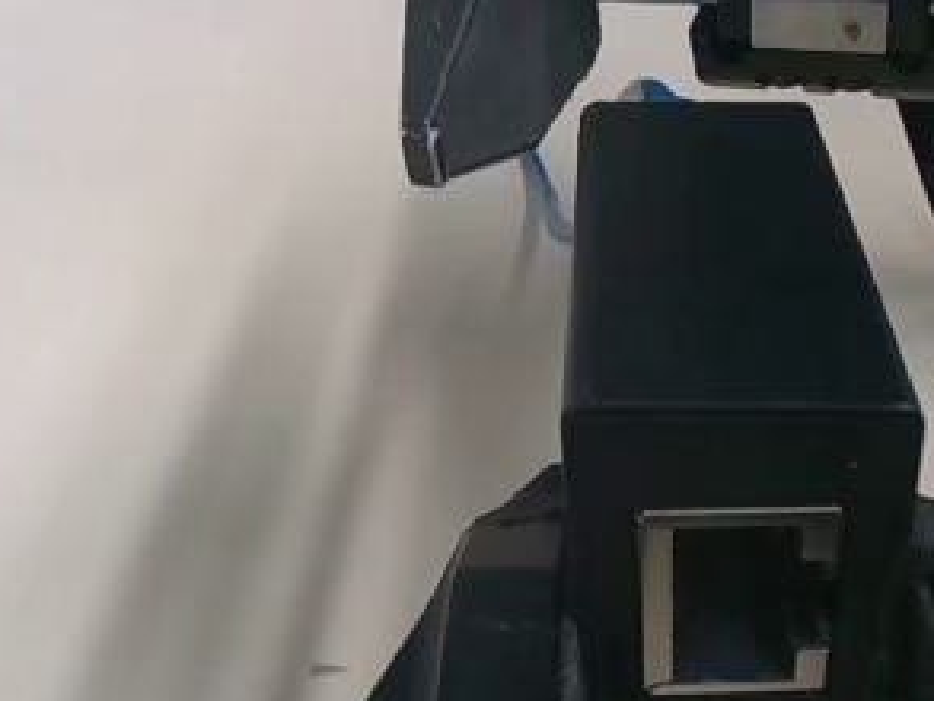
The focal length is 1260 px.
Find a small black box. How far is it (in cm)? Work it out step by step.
Pixel: (741, 428)
Endpoints: (569, 560), (900, 560)
Size in the image = 900 - 569 = 331 px
Real size ≈ 2.0 cm
Distance from the camera = focal length · real size / size in the image = 1260 · 2.0 / 331 = 7.6 cm
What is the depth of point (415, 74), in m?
0.119
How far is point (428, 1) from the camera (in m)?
0.126
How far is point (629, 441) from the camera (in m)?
0.072
